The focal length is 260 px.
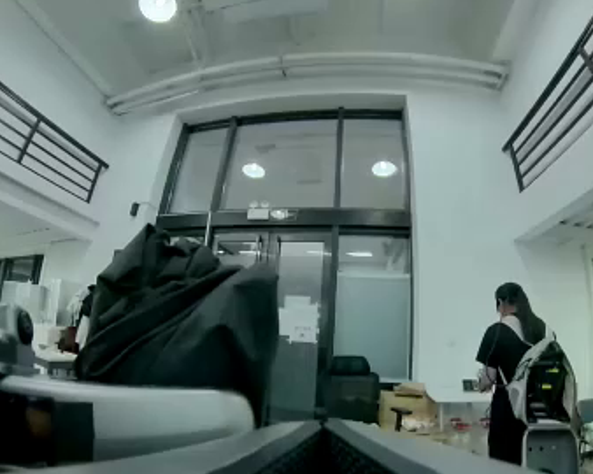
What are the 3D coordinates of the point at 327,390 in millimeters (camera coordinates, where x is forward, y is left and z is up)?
(1925, -234, -1257)

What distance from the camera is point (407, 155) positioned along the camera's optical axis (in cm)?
334.1

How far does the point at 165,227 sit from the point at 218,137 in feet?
5.35

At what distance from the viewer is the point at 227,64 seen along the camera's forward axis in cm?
360.5

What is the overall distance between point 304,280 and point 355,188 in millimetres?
1347

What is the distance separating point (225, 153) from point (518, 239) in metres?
4.03

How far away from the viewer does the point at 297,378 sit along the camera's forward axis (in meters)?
2.70

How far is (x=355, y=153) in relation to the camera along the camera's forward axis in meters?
3.61

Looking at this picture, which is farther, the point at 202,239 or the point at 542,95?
the point at 202,239

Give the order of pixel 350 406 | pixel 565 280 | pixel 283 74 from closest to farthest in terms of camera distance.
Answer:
pixel 350 406
pixel 565 280
pixel 283 74

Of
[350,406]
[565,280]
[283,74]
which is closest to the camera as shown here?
[350,406]

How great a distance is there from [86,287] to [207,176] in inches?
88.06

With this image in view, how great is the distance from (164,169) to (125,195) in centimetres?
68.9

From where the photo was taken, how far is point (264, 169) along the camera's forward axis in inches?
149.34

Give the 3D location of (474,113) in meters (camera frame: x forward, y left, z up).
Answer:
(3.156, -2.382, 1.836)

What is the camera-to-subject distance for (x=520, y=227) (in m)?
2.33

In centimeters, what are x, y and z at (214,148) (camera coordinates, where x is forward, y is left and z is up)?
(414.0, 127.0, 139.7)

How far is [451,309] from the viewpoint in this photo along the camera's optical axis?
239.4cm

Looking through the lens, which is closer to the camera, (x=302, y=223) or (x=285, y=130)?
(x=302, y=223)

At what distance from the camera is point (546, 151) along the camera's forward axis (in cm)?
206.3

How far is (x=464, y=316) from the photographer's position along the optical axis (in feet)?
7.67

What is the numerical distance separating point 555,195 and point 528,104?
57.28 inches

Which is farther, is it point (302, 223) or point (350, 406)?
point (302, 223)
